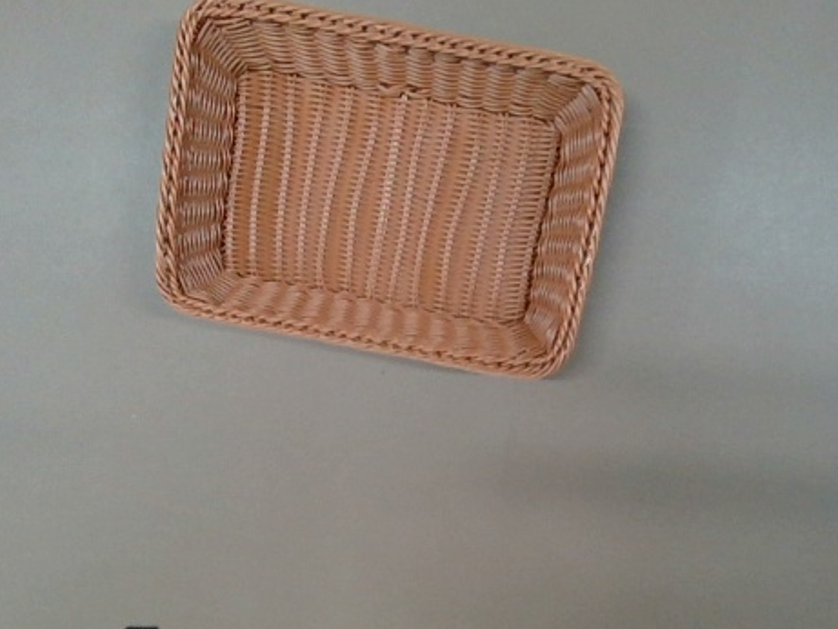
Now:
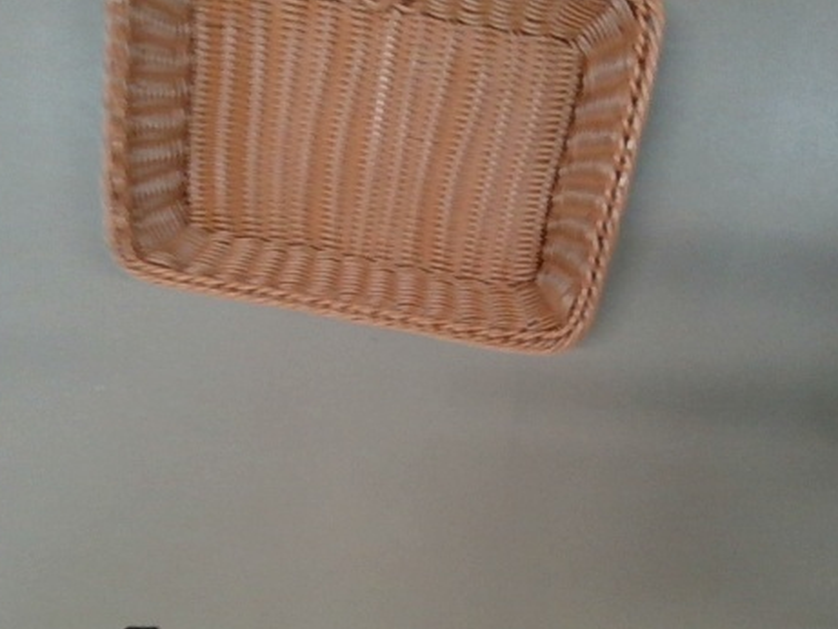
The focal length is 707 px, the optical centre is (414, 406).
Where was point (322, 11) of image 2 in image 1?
[344, 96]
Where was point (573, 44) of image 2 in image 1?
[551, 123]
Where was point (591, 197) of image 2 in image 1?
[569, 245]
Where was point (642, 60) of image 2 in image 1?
[607, 134]
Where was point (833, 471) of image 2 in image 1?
[794, 492]
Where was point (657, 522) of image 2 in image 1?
[638, 541]
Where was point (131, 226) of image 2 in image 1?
[177, 267]
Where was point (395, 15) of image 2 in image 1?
[404, 99]
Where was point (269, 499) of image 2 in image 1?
[283, 519]
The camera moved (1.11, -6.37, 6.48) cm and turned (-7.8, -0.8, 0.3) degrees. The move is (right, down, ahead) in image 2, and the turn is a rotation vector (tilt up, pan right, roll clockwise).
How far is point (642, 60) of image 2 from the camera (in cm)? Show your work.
In image 1: (607, 134)
Lens distortion: small
With the camera's turn undone = (607, 134) rotated by (7.8, 0.8, -0.3) degrees = (629, 14)
Disparity in y = 14 − 60 = -46 px
Pixels from centre = 14 − 406 = -392 px
Depth = (focal length × move down − pixels from centre × move ahead) ÷ disparity = (707 × (-6.37) − (-392) × 6.48) ÷ (-46) = (-4503.59 − (-2540.16)) ÷ (-46) = -1963.43 ÷ (-46) = 42.7 cm
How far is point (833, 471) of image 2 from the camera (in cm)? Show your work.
In image 1: (794, 492)
Lens distortion: small
With the camera's turn undone = (794, 492) rotated by (7.8, 0.8, -0.3) degrees = (804, 394)
Disparity in y = 394 − 471 = -77 px
Pixels from centre = 394 − 406 = -12 px
Depth = (focal length × move down − pixels from centre × move ahead) ÷ disparity = (707 × (-6.37) − (-12) × 6.48) ÷ (-77) = (-4503.59 − (-77.76)) ÷ (-77) = -4425.83 ÷ (-77) = 57.5 cm
